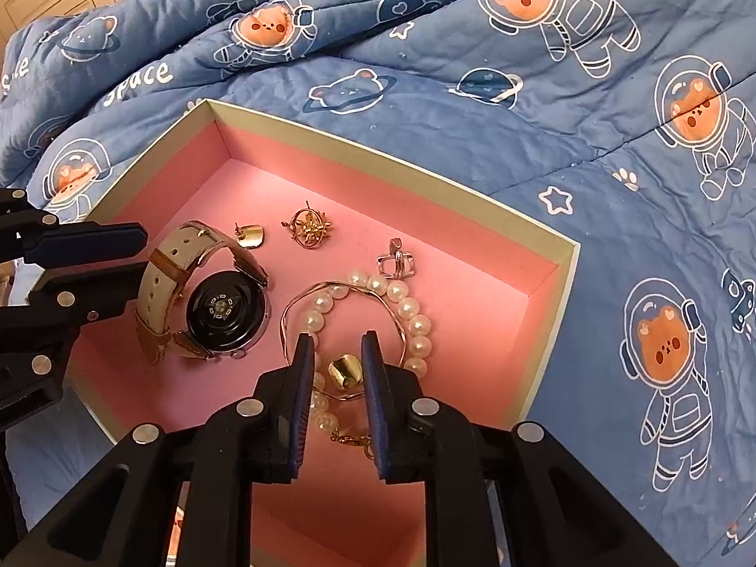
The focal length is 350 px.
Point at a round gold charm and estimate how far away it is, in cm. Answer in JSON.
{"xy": [309, 225], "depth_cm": 17.0}
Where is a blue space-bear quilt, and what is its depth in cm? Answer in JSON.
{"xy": [621, 154], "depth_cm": 17.3}
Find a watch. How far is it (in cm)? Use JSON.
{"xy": [222, 307], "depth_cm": 15.1}
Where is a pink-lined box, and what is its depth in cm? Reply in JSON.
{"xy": [554, 290], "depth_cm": 11.0}
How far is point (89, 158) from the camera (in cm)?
21.0
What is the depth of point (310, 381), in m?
0.10
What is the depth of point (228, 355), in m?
0.15
